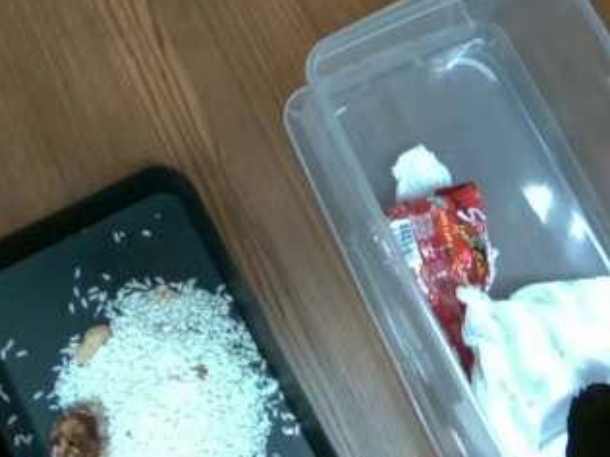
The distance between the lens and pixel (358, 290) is 444 mm.
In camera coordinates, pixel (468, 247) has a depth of 408 mm.
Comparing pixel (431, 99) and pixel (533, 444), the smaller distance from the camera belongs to pixel (533, 444).
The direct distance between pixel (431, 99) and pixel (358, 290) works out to 155 mm.
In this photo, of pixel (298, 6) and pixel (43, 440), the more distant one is pixel (298, 6).
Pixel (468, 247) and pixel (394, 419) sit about 127 mm from each other.
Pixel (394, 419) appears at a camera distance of 435 mm.
